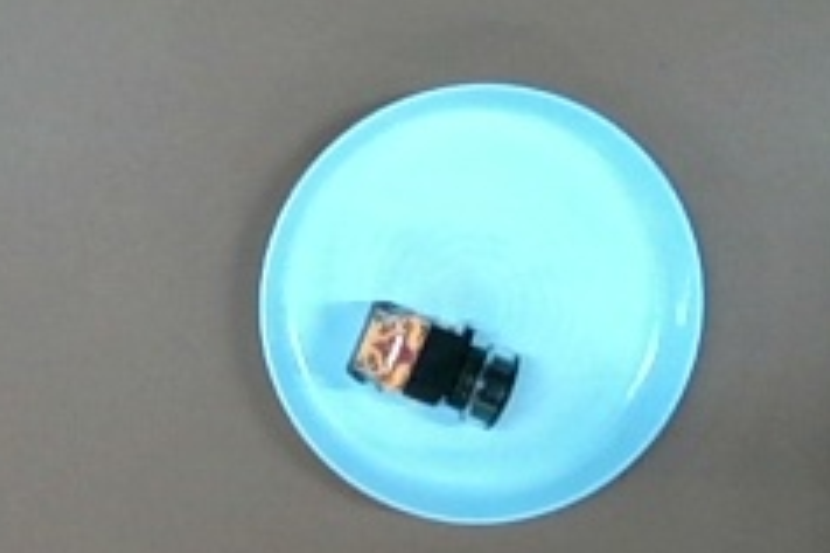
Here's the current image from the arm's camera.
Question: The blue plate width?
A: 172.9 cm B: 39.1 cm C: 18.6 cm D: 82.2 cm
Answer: C

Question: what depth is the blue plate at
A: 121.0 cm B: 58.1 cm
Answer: B

